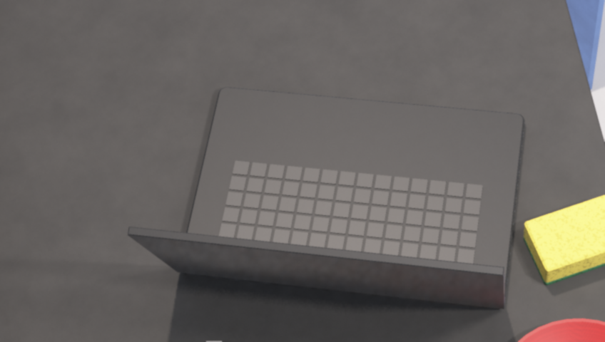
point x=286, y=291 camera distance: 1.49 m
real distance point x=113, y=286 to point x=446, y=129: 0.39 m
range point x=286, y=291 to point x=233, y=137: 0.19 m
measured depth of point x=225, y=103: 1.60 m
